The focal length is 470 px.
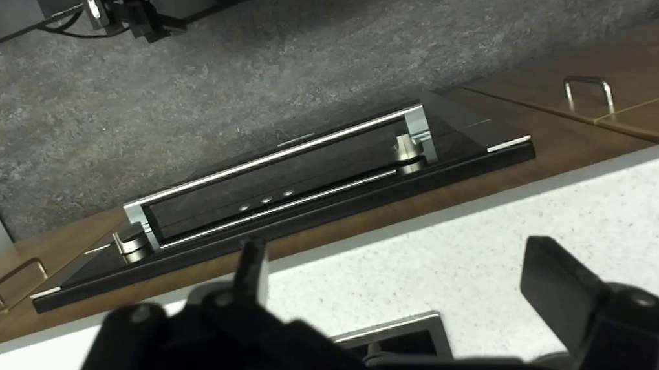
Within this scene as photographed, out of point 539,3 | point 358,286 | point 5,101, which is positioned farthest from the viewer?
point 5,101

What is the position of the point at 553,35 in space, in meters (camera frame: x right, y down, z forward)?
(0.544, -0.365, 1.195)

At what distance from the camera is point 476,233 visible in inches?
14.37

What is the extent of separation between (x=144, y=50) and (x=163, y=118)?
181 mm

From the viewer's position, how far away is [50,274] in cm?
73.9

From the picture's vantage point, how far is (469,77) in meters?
1.226

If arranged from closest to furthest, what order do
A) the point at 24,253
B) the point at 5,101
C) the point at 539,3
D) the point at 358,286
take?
the point at 358,286 < the point at 24,253 < the point at 539,3 < the point at 5,101

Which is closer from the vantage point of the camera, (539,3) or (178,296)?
(178,296)

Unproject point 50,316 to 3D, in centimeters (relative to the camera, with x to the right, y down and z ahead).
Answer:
(-32.7, 15.5, 53.6)

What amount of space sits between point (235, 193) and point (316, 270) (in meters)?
0.337

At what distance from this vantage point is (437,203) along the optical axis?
45.3 cm

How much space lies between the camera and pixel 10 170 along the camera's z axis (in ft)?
4.310

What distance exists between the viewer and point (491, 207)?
362mm

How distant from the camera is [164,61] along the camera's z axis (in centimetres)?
122.9

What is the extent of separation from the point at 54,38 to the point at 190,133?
0.424 meters

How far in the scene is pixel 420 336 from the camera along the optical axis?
382 millimetres

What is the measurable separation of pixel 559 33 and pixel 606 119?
781 mm

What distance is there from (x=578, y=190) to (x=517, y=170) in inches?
4.80

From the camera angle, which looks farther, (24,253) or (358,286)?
(24,253)

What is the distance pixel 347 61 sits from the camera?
1.224 metres

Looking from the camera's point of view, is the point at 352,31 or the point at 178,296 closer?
the point at 178,296

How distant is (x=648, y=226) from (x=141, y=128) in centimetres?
120.0

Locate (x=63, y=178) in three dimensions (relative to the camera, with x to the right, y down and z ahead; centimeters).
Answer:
(-76.3, -1.9, 132.1)
